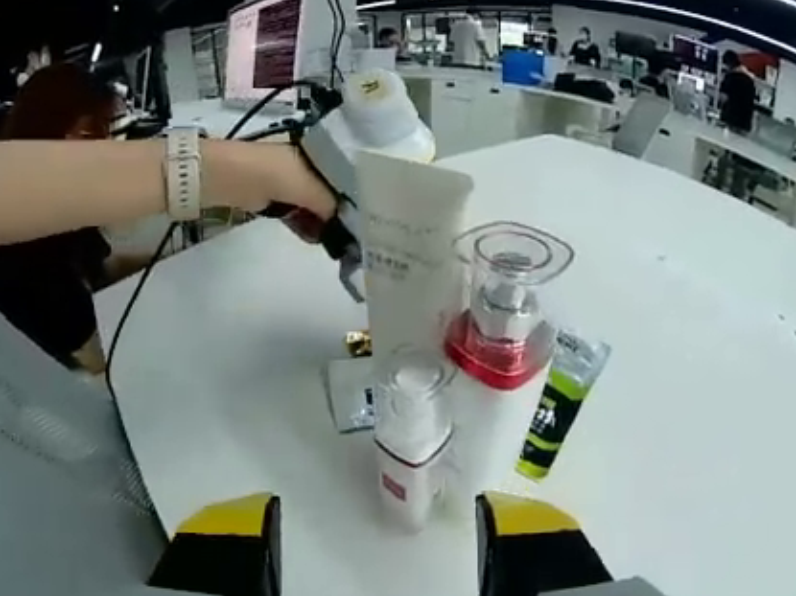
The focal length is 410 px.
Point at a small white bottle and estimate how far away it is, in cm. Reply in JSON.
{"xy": [411, 409], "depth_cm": 15.0}
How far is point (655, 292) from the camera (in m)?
0.39
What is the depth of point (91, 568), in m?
0.18
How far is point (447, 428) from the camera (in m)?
0.17
